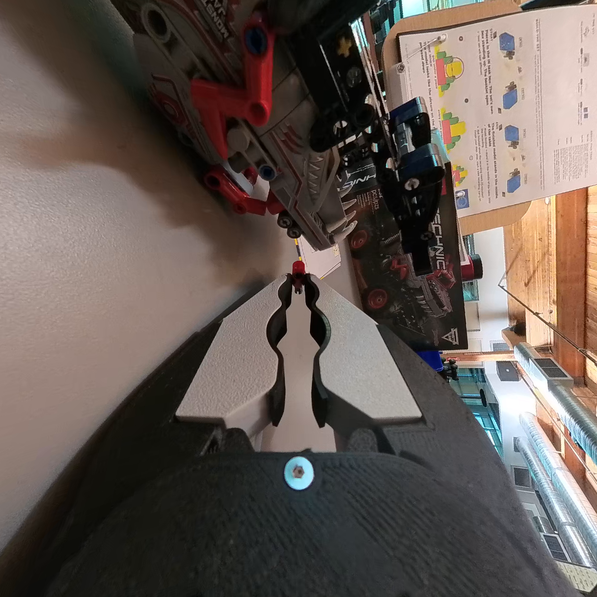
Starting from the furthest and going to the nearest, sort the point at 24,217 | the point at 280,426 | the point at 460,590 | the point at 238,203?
the point at 280,426, the point at 238,203, the point at 24,217, the point at 460,590

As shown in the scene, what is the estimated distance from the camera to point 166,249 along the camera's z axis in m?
0.090

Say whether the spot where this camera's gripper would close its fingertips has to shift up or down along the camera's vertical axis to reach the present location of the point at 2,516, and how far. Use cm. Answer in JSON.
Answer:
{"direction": "down", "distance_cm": 5.7}

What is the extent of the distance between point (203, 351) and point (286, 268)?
4.11 inches

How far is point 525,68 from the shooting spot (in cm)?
40.4

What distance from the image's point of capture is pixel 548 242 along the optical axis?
4724mm

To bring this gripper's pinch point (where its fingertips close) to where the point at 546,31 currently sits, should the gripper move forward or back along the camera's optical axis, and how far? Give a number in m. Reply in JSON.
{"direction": "forward", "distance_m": 0.245}

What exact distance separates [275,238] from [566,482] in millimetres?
7363

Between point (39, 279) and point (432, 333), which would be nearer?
point (39, 279)

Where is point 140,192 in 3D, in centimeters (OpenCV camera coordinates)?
(-5.3, -3.6, 8.4)

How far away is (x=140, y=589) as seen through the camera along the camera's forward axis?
0.121ft

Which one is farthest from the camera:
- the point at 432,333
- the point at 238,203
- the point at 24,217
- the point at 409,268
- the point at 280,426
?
the point at 432,333

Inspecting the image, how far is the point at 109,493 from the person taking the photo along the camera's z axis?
5.0 cm

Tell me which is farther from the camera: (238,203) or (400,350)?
(238,203)

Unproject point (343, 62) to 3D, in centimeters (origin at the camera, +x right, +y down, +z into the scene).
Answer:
(1.4, -7.2, 7.6)

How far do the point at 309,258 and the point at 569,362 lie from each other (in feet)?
21.971

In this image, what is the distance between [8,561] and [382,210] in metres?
0.384

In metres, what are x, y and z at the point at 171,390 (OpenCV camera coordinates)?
(-0.035, 0.026, 0.070)

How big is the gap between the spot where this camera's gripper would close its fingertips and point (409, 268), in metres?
0.264

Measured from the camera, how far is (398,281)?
0.372 metres

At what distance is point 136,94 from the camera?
0.288 ft

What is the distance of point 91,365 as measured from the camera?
6.6 cm

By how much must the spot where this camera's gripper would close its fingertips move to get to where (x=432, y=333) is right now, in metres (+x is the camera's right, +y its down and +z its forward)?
(0.206, 0.068, 0.233)

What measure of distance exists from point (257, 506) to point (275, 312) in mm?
64

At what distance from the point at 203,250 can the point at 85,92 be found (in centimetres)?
5.7

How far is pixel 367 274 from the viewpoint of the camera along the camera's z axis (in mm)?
385

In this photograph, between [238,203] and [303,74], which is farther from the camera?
[238,203]
